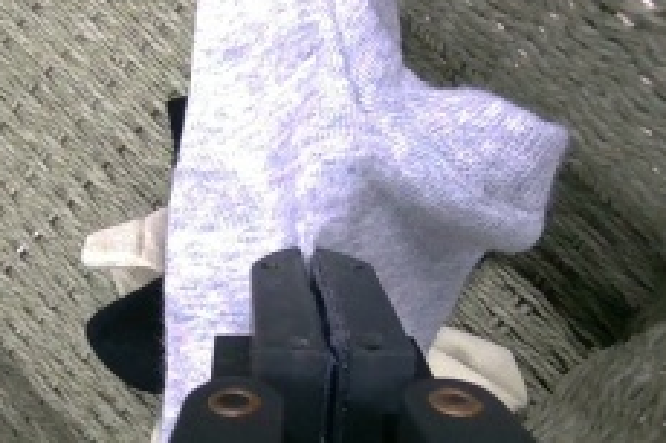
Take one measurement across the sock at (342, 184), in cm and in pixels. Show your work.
Physical span ~ 8.5 cm
Opposite edges: (176, 177), (549, 193)
Span in the image = sqrt((549 - 176)**2 + (193 - 177)**2) = 373 px
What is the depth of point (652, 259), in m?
0.223
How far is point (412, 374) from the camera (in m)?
0.078
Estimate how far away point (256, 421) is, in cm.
6.9
